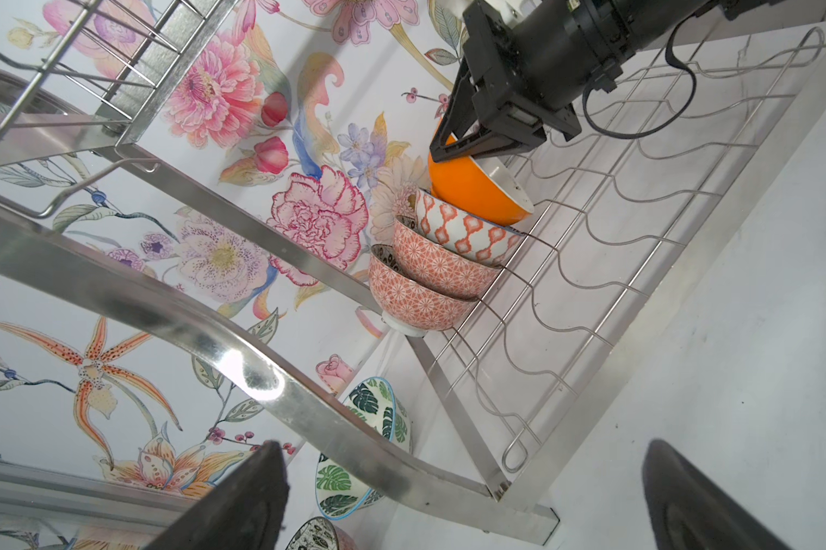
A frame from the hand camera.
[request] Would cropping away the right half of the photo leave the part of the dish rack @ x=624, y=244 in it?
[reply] No
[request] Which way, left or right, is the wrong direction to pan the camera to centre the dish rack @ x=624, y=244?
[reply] Left
